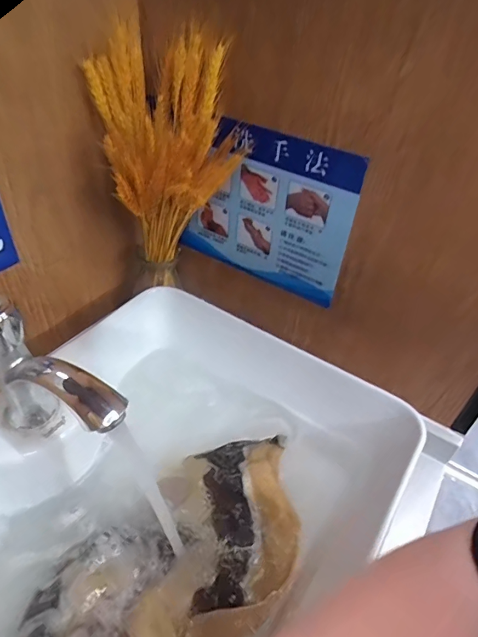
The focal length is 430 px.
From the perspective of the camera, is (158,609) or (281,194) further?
(281,194)

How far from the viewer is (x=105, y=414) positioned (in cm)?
30.7

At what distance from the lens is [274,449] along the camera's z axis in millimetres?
484

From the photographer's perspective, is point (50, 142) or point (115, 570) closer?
point (115, 570)

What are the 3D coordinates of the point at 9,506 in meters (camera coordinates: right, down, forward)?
(-0.220, 0.180, 0.413)

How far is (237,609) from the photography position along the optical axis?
36.9 cm

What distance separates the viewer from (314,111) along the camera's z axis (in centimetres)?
43.3

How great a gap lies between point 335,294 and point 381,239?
99 millimetres

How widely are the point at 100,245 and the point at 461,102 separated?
0.454m

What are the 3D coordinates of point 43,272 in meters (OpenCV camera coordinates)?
(-0.240, -0.056, 0.527)

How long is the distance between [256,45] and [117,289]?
37.9 centimetres

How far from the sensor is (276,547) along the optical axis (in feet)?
1.340

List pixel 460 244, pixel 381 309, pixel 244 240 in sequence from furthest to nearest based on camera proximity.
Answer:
pixel 244 240, pixel 381 309, pixel 460 244

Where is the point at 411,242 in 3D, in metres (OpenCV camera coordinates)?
(0.180, -0.080, 0.451)

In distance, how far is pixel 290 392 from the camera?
52.1cm

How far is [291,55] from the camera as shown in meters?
0.422

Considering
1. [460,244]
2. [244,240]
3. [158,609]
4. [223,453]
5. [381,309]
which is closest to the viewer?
[158,609]

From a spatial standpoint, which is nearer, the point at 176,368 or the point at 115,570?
the point at 115,570

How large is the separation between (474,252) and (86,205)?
0.450 meters

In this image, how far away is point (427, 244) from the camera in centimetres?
44.6

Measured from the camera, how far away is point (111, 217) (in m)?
0.590

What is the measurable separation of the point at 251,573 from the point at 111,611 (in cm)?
12.3

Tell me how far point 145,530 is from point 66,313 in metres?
0.315
